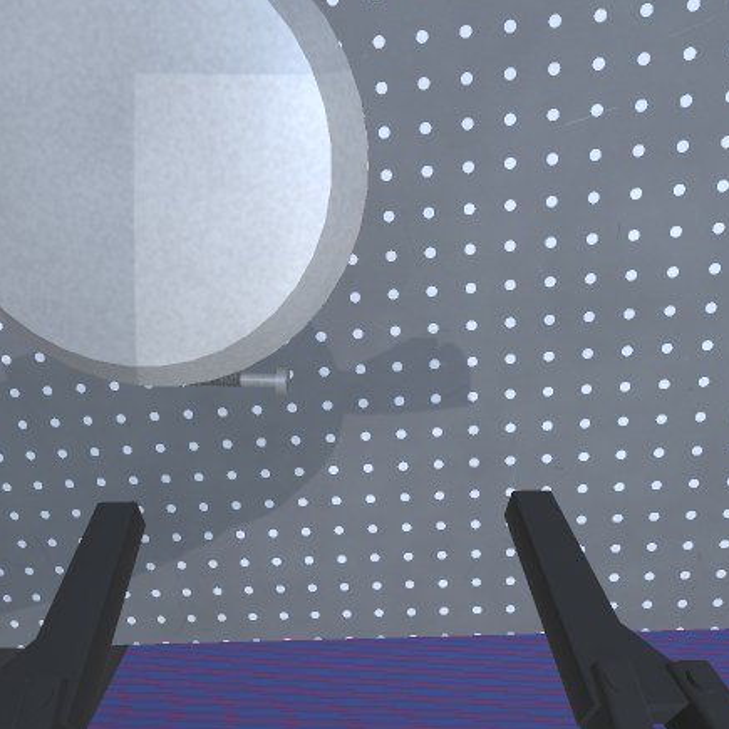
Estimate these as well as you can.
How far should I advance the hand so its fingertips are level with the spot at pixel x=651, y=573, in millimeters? Approx. 31 mm
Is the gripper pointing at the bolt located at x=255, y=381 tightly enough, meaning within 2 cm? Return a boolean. False
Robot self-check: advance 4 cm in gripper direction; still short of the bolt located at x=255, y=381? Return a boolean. True
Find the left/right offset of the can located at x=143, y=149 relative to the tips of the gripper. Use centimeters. 2.0 cm left
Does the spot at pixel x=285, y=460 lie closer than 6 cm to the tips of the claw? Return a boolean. False
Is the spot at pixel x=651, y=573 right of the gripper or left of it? Right
